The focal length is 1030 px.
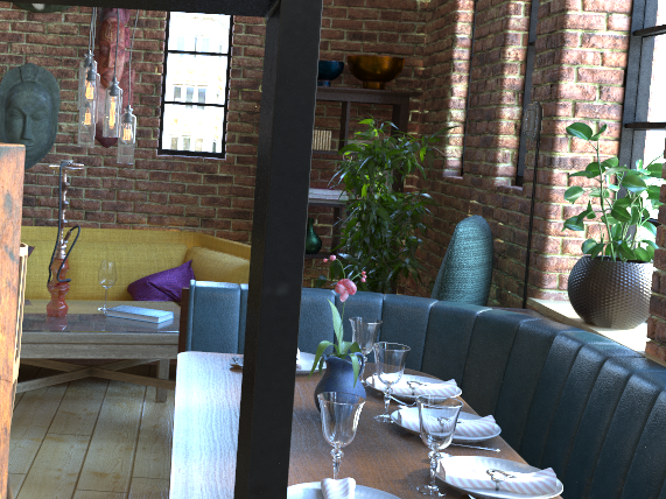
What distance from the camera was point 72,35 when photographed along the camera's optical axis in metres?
5.96

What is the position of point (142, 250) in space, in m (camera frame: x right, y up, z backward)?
(-1.10, -0.01, -5.92)

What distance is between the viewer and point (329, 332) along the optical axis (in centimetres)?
373

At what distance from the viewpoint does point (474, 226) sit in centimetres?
414

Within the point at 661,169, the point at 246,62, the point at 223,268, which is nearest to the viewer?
the point at 661,169

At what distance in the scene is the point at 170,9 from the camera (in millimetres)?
300

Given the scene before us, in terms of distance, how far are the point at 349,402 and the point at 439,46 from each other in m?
4.01

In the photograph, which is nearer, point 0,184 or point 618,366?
point 0,184

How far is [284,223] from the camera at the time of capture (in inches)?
10.6

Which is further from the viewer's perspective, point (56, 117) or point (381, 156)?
point (56, 117)

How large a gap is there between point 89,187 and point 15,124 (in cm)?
58

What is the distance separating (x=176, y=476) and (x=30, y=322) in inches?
94.0

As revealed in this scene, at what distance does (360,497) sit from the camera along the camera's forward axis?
2115 mm

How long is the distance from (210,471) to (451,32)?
12.8 feet

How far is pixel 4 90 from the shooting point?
5865 mm

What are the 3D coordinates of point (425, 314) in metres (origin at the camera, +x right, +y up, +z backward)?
(0.32, -0.23, -3.74)

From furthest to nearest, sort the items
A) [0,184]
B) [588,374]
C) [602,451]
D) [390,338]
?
[390,338], [588,374], [602,451], [0,184]

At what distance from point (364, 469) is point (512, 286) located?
220 cm

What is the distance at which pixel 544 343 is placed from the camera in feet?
11.2

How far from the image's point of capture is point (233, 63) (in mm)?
6109

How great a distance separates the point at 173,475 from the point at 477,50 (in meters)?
3.44

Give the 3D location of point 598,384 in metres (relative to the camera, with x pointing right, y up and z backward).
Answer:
(0.73, -0.37, -3.03)

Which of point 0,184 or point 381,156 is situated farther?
point 381,156
